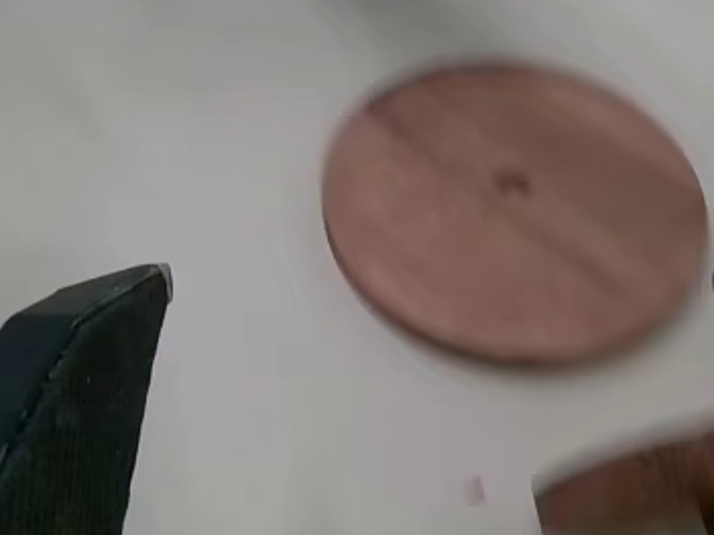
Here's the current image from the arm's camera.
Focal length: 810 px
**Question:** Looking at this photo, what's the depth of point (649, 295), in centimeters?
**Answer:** That's 26.8 cm.

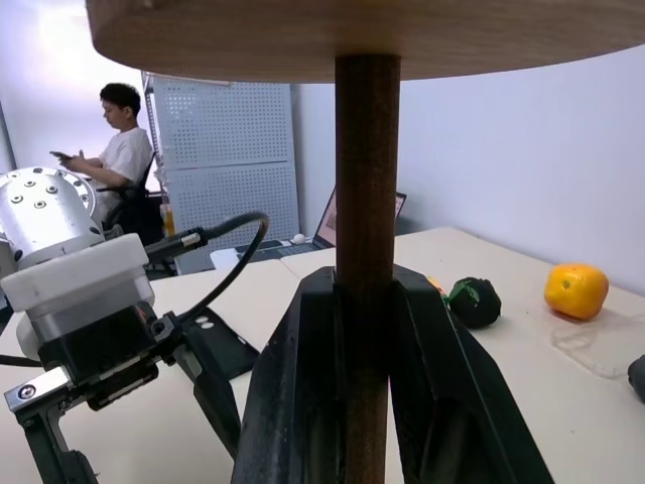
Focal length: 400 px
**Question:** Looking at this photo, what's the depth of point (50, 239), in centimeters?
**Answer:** That's 21.2 cm.

